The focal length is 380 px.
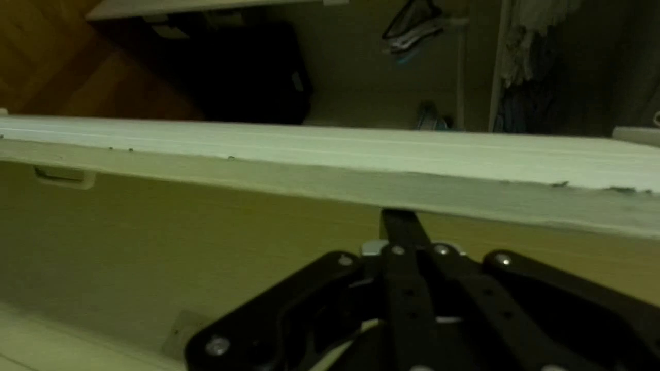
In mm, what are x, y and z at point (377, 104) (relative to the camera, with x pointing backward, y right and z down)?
(-2204, 259, -487)

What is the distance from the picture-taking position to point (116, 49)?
1.91 m

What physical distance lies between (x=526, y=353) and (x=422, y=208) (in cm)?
9.1

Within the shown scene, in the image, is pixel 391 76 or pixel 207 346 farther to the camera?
pixel 391 76

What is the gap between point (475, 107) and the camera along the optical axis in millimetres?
1906

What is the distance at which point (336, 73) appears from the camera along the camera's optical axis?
2148mm

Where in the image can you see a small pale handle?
(67, 177)

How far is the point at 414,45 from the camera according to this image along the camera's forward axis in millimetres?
1326

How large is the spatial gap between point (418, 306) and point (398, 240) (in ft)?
0.15

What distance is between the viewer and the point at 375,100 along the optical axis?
87.20 inches

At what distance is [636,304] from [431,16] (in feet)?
4.73

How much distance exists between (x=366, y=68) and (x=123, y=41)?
1.26m

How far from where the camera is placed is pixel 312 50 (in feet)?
6.63

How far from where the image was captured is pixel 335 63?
2061mm

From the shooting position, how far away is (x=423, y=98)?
2.12 meters

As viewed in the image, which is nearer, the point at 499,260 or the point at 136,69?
the point at 499,260

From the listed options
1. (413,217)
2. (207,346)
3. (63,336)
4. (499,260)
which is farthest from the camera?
(63,336)

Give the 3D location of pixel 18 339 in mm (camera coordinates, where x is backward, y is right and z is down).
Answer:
(-660, -547, 265)
